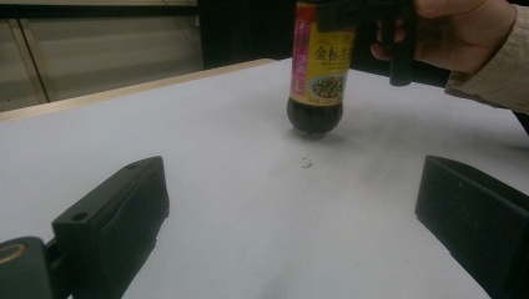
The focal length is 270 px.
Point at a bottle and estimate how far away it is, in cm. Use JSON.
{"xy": [322, 52], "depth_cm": 26.2}
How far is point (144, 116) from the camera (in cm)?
36.1
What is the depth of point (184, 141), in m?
0.31
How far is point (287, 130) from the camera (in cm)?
35.0
